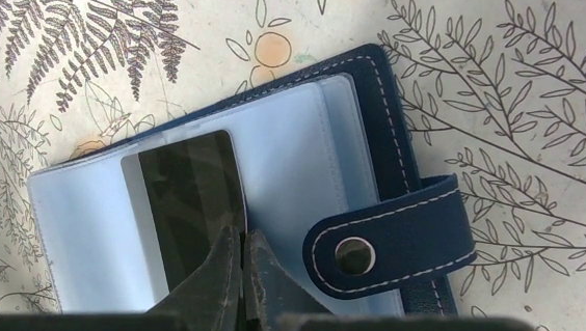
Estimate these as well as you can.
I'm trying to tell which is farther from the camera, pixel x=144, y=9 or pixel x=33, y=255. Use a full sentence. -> Seen from the camera, of pixel x=144, y=9 and pixel x=33, y=255 the further one is pixel x=33, y=255.
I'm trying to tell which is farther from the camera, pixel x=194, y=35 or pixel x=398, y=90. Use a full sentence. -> Seen from the camera, of pixel x=194, y=35 and pixel x=398, y=90 the further one is pixel x=194, y=35.
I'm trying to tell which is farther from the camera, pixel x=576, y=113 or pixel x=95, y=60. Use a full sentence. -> Seen from the camera, of pixel x=576, y=113 and pixel x=95, y=60 the further one is pixel x=95, y=60.
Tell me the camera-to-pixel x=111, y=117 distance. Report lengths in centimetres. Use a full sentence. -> Seen from the camera, pixel x=111, y=117 lies at a depth of 17.6 centimetres.
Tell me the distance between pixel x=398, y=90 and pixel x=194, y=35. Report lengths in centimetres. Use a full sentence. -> The segment joining pixel x=398, y=90 and pixel x=194, y=35 has a length of 7.2 centimetres.
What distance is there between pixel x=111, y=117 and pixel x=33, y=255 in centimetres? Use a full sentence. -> The distance from pixel x=111, y=117 to pixel x=33, y=255 is 9.3 centimetres.
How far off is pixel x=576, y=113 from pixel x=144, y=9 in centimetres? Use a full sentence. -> Measured point to point, pixel x=144, y=9 and pixel x=576, y=113 are 13.7 centimetres apart.
